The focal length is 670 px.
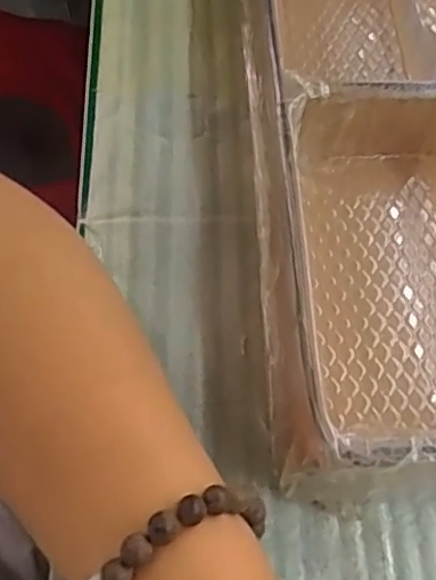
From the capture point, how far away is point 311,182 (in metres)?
0.31

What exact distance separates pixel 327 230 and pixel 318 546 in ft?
0.42

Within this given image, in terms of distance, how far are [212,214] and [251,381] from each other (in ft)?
0.27

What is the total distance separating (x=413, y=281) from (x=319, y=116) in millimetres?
83

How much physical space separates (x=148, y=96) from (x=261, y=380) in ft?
0.52

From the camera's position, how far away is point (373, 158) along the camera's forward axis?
1.026 ft

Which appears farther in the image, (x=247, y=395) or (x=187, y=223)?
(x=187, y=223)

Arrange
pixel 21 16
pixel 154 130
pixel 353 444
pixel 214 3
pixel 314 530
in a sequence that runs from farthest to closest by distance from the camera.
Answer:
pixel 21 16
pixel 214 3
pixel 154 130
pixel 314 530
pixel 353 444

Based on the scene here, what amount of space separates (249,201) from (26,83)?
0.62m

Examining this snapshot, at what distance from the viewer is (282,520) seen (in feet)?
0.85

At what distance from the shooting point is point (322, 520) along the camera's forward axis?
0.851 feet

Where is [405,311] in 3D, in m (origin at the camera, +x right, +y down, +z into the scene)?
(0.080, 0.009, 0.284)

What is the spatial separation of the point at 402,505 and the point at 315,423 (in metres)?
0.07

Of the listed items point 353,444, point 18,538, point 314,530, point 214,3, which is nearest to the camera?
point 353,444

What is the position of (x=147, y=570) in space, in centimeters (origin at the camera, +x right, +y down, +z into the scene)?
(-1.8, 7.1, 17.9)

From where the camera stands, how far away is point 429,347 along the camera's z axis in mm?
280

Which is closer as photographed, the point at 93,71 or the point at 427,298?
the point at 427,298

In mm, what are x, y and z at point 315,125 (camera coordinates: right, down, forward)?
(43, -72, 286)

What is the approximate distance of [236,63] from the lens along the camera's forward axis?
34.1 centimetres

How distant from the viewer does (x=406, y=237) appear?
298mm

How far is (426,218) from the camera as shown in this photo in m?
0.31

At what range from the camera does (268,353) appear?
0.28 m

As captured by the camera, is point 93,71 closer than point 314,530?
No
